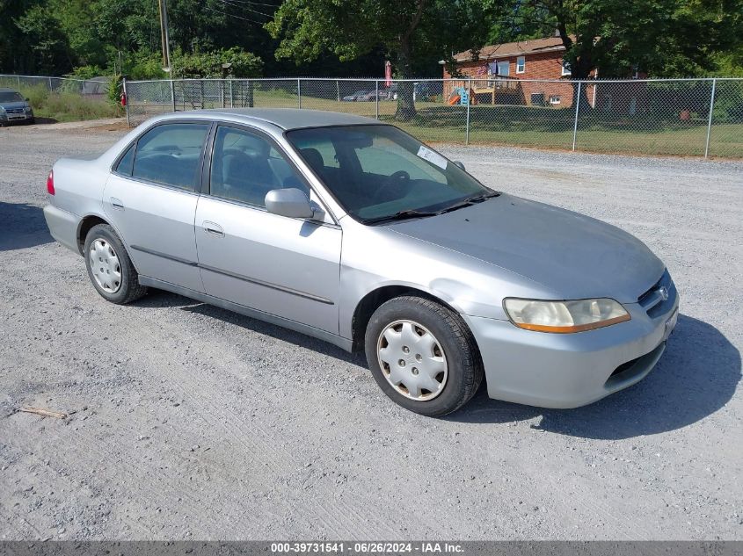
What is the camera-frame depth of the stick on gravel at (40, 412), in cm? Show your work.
Opposite edges: (19, 408), (67, 417)
Real size parallel to the image plane ≈ 27.6 cm
Apparent size = √((67 - 19)² + (417 - 408)²) = 49 px
Focal length ≈ 700 px
Depth = focal length · real size / apparent size = 700 · 27.6 / 49 = 394.3 cm
